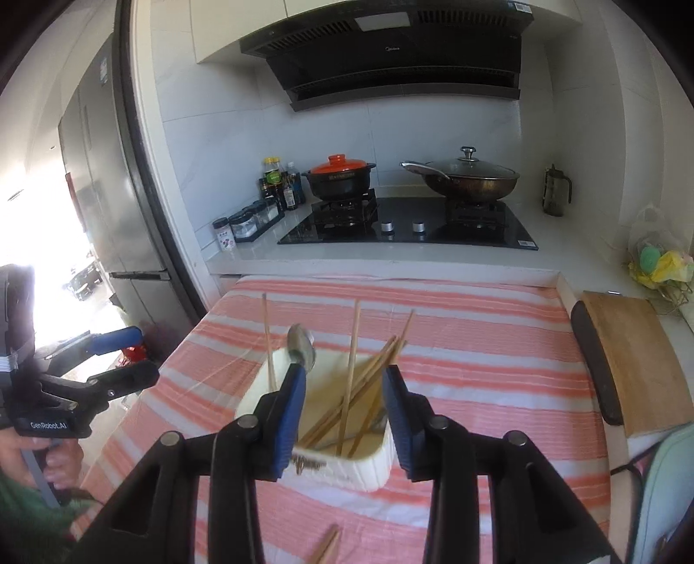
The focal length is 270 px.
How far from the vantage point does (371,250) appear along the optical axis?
0.67m

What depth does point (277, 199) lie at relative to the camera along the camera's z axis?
103.8 centimetres

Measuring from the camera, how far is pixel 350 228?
0.80 m

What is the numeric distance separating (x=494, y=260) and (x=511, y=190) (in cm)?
27.1

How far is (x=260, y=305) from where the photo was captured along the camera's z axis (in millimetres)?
639

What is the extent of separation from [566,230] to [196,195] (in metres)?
1.23

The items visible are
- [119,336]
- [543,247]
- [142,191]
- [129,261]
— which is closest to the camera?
[119,336]

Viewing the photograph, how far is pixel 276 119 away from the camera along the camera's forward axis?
38.62 inches

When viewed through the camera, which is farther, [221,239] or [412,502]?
[221,239]

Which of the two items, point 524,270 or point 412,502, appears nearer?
point 412,502

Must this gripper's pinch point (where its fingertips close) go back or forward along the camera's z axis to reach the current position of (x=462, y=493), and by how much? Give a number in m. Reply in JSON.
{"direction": "back", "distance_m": 0.082}

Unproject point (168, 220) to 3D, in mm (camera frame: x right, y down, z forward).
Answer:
(-531, -244, 662)

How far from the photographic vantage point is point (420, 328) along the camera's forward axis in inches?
19.27

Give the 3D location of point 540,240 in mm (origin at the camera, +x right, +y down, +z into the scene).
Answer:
(560, -168, 589)

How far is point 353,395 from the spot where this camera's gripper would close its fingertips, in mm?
178

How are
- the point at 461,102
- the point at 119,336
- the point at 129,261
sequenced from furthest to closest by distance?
the point at 129,261
the point at 461,102
the point at 119,336

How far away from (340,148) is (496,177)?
67.8 cm

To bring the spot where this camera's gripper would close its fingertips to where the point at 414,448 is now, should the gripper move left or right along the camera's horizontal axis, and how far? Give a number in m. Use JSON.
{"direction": "right", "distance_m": 0.021}

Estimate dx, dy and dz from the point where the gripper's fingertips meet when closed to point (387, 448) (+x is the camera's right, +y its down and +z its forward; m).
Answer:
(0.040, 0.101, 0.088)

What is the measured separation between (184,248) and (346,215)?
53.3 cm

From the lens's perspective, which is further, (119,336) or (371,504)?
(371,504)

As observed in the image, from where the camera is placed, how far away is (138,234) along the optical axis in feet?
2.53

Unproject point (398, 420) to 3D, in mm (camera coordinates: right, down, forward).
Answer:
(20, 42, 85)

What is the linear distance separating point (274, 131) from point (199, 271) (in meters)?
0.73

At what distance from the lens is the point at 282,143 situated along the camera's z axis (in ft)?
3.43

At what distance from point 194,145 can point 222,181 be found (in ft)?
0.63

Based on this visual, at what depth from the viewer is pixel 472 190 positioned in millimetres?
609
